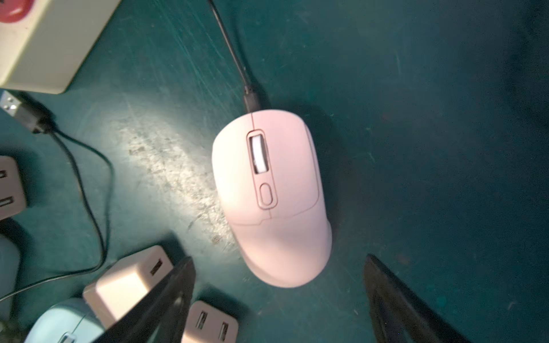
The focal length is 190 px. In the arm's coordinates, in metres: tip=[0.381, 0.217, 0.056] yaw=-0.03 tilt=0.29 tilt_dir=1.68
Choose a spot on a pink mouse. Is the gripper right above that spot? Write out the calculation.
Pink mouse: pixel (270, 195)
Where the gripper would land: (284, 262)
Error right in the picture ≈ -0.008 m
Error up in the picture ≈ 0.034 m
Picture right, in the arm's axes = (cos(yaw), sin(yaw)) = (cos(-0.03), sin(-0.03)) = (1.000, -0.030)
Picture up, in the arm's axes = (-sin(yaw), cos(yaw)) = (0.030, 1.000)
Move = error right × picture right + error up × picture up = -0.008 × (1.000, -0.030) + 0.034 × (0.030, 1.000) = (-0.007, 0.034) m
Target = tip + move = (0.381, 0.217) + (-0.007, 0.034) = (0.374, 0.251) m
Length of the move = √((-0.007)² + 0.034²) = 0.035 m
Lined up (within 0.02 m)? 0.035 ≥ 0.02, so no
